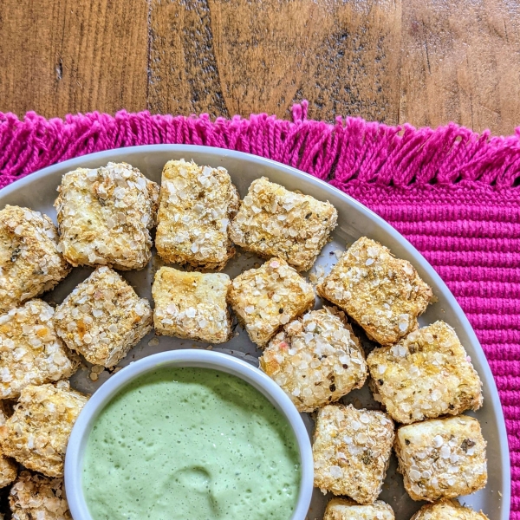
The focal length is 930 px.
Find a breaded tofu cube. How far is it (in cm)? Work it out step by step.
Position in the image: (425, 375)
Edges: (370, 374), (479, 378)
Apparent span = sqrt((479 - 370)^2 + (378 - 374)^2) = 109 px
Physical span ≈ 3.1 cm
Distance from the camera = focal length * physical span / apparent span = 930 * 3.1 / 109 = 26.4 cm
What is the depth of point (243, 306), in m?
0.266
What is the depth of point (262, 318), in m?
0.265
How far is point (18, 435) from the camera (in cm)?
25.8
